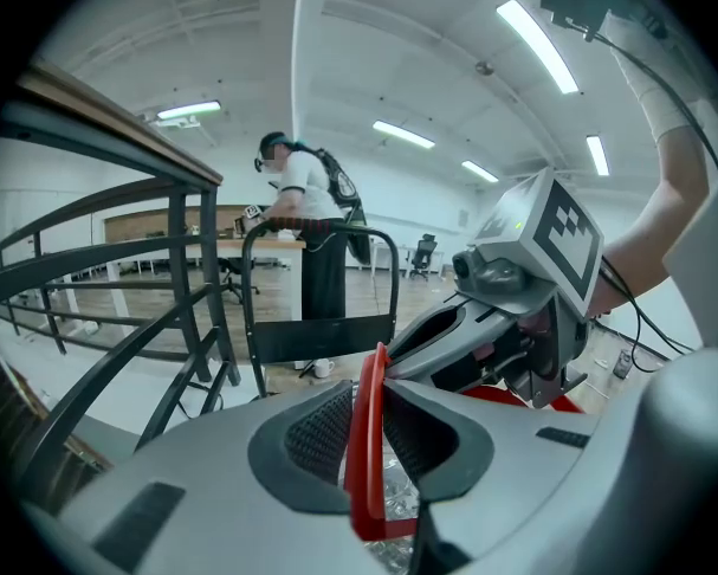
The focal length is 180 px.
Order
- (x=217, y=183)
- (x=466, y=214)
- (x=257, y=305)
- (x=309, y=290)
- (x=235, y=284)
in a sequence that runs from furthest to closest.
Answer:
(x=466, y=214), (x=235, y=284), (x=257, y=305), (x=309, y=290), (x=217, y=183)

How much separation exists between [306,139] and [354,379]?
466.1 cm

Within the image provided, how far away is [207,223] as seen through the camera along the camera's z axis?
51.6 centimetres

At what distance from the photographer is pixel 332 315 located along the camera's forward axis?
3.954 feet

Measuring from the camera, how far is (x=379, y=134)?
3208mm

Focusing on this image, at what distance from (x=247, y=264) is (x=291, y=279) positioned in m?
0.422

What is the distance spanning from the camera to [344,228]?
0.561 metres

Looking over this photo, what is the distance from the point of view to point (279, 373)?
0.972 meters

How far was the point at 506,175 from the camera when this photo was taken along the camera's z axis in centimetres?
358.6

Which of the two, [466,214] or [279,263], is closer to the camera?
[279,263]

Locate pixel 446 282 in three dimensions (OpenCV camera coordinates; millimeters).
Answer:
(2293, -147, 4413)

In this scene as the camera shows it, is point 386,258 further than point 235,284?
Yes

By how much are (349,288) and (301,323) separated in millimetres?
2417

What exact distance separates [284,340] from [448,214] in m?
5.744

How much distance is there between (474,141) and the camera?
2.863 metres

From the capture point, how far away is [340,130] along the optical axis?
314.2 cm

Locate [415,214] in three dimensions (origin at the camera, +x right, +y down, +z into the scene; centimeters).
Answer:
(154.5, -201.2, 461.5)
